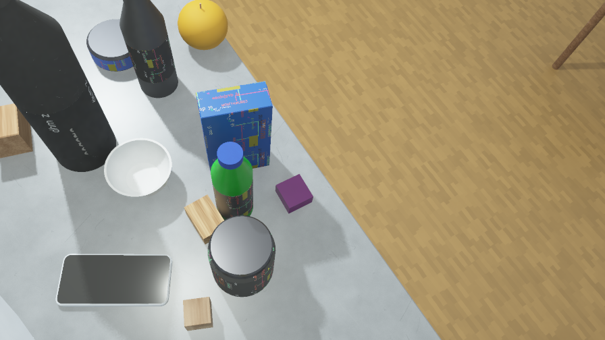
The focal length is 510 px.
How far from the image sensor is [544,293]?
1525 millimetres

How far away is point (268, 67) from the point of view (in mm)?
1813

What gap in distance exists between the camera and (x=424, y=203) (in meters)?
1.62

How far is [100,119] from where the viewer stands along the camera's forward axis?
2.247ft

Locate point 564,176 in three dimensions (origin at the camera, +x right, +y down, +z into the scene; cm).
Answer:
(88.9, 2.2, 171.4)

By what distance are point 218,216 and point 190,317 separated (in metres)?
0.14

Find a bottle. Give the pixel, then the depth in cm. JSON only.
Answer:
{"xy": [232, 181], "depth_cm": 60.8}

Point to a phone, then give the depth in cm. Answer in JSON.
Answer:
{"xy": [115, 280], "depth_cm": 66.3}

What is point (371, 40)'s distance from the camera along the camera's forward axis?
1.91 metres

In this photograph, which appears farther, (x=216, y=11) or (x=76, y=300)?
(x=216, y=11)

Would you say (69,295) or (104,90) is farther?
(104,90)

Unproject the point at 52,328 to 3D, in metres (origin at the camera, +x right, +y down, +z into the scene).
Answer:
(-0.316, 0.201, 0.638)

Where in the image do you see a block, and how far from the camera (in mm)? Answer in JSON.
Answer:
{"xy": [204, 217], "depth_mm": 695}

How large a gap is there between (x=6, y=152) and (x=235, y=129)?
1.143 ft

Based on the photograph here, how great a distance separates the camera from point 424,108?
178.9 centimetres

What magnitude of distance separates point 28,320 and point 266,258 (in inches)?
12.57

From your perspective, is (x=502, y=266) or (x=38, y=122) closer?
(x=38, y=122)

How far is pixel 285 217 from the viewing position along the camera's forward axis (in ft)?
2.40

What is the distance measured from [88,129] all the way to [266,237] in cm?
27.8

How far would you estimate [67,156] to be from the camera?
693mm
